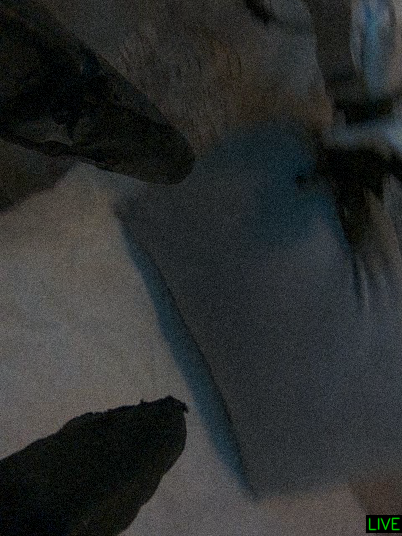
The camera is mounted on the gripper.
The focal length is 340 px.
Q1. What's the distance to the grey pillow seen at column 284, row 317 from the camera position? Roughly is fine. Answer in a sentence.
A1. The grey pillow seen at column 284, row 317 sits about 34 cm away.

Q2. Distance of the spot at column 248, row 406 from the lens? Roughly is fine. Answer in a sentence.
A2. It's about 37 cm away.

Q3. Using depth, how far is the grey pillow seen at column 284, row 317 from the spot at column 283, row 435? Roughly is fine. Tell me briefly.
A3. Just about 13 cm.

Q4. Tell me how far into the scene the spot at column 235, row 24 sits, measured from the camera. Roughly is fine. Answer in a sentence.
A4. Its depth is about 41 cm.

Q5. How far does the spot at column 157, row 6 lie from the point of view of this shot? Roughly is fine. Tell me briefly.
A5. Close to 42 cm.

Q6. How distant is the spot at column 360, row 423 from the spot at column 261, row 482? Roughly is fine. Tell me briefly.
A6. About 14 cm.

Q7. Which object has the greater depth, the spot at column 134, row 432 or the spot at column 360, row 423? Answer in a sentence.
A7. The spot at column 360, row 423 is farther.

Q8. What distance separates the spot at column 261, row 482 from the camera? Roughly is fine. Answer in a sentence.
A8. The spot at column 261, row 482 sits about 39 cm away.

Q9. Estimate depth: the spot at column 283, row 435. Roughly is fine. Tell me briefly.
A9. Depth: 36 cm.

